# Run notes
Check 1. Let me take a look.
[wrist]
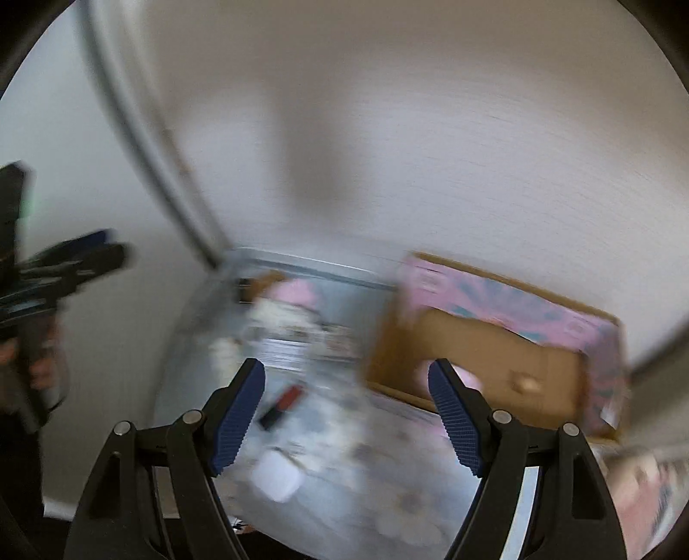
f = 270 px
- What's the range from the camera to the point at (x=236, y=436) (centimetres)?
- 7.4 centimetres
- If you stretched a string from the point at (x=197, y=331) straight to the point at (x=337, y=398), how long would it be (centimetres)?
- 22.7 centimetres
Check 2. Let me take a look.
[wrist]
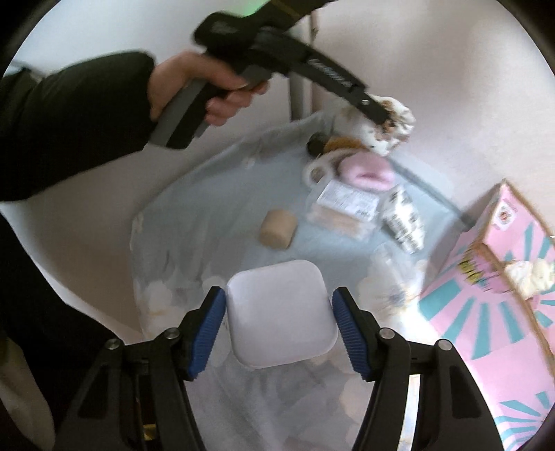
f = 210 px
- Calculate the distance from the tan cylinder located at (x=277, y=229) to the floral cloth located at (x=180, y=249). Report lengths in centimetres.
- 10.1 centimetres
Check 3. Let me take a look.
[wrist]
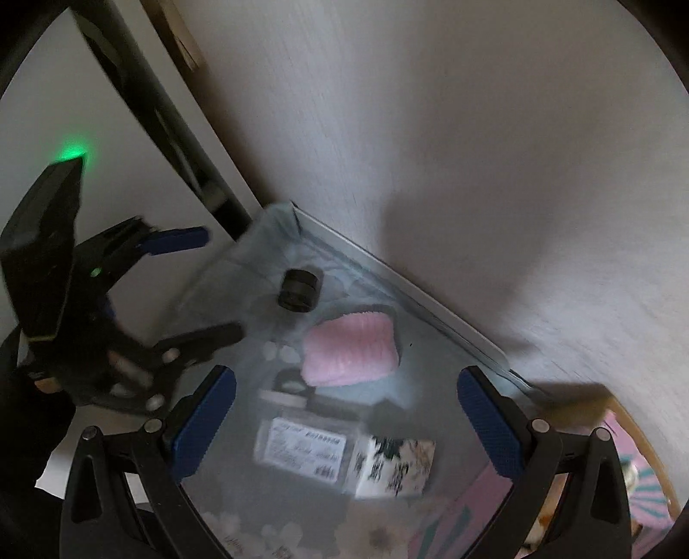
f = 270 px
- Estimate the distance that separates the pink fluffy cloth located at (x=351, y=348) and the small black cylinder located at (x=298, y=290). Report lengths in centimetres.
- 7.0 centimetres
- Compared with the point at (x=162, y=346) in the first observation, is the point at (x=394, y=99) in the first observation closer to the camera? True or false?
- True
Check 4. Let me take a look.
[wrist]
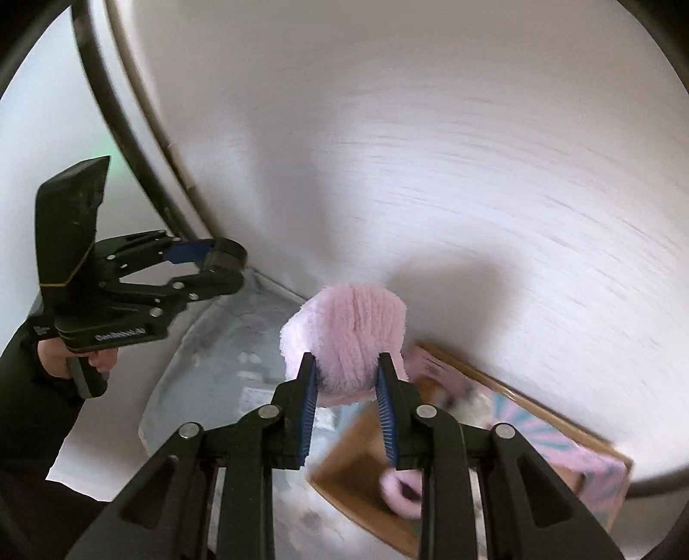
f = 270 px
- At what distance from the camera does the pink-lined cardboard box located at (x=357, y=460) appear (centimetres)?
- 23.6 centimetres
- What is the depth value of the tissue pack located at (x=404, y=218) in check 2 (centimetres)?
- 16.7 centimetres
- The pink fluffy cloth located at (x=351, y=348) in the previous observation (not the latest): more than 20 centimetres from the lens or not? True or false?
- False
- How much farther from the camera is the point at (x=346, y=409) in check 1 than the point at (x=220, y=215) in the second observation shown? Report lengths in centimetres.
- 5.3 centimetres
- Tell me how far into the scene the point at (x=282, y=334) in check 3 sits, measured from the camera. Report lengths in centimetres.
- 22.0 centimetres
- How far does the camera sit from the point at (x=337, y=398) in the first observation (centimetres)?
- 29.1 centimetres
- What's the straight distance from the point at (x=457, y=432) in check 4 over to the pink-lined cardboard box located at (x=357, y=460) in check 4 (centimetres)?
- 22.2 centimetres
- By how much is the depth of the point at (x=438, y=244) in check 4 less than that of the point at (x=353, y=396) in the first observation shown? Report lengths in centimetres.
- 13.2 centimetres
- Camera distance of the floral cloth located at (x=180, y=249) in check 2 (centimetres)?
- 20.2 centimetres
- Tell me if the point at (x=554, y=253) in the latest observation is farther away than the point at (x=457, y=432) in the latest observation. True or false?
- True
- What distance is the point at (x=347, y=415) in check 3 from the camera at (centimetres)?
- 17.8 centimetres
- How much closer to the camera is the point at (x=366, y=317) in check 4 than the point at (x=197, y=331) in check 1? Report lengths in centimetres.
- 21.6 centimetres
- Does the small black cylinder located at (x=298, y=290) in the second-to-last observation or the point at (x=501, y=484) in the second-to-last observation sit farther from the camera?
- The small black cylinder located at (x=298, y=290) in the second-to-last observation
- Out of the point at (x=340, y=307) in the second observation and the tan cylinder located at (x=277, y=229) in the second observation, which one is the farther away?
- The tan cylinder located at (x=277, y=229) in the second observation
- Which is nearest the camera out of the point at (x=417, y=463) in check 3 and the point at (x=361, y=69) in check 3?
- The point at (x=361, y=69) in check 3
